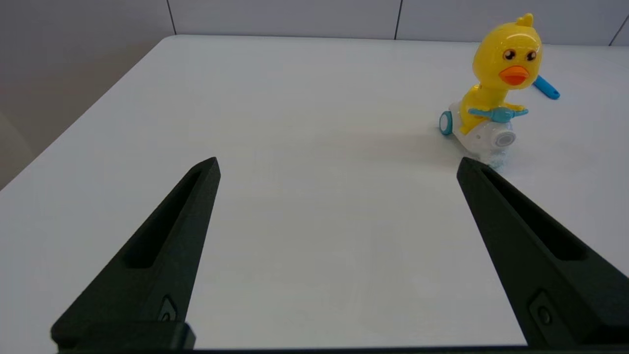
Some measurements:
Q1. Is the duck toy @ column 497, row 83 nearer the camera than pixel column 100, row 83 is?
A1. Yes

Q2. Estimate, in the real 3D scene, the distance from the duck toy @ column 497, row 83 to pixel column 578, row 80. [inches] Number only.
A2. 12.2

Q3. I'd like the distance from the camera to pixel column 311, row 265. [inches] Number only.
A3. 8.8

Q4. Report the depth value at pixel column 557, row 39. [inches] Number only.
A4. 23.1

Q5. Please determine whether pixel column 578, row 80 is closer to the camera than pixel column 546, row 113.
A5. No

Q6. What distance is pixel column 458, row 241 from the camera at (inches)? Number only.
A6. 9.5

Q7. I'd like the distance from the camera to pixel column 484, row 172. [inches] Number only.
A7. 4.2

